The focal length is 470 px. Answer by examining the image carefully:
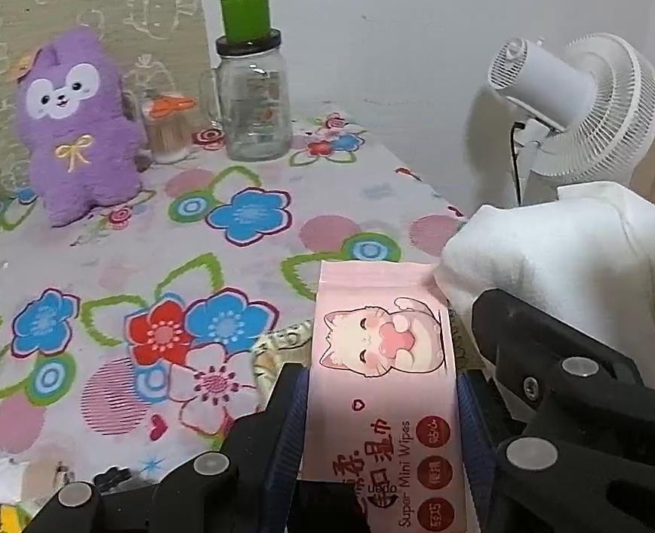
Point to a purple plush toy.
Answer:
(78,127)

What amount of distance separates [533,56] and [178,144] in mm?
496

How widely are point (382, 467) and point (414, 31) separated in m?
0.690

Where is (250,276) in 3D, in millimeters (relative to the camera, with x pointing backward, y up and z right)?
(-375, -8, -63)

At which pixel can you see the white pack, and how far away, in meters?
(570, 266), 0.109 meters

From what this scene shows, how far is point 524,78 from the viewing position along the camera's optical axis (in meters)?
0.579

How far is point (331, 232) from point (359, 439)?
0.311 meters

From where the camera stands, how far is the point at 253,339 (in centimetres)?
32.5

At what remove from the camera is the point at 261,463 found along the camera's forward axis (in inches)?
3.04

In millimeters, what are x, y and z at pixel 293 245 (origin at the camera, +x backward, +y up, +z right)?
(-400, 18, -29)

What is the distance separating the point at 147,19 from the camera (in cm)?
49.1

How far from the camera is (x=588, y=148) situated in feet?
1.967

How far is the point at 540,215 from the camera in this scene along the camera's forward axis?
116mm

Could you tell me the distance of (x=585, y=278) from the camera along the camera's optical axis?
108mm

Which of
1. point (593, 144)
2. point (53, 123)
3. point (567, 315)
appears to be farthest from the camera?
point (593, 144)

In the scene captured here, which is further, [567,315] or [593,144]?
[593,144]

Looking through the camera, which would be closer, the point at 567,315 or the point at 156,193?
the point at 567,315

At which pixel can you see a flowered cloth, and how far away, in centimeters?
(72, 336), 33.6 centimeters

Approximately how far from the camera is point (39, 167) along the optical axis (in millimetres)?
427

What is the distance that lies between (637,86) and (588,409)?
26.21 inches
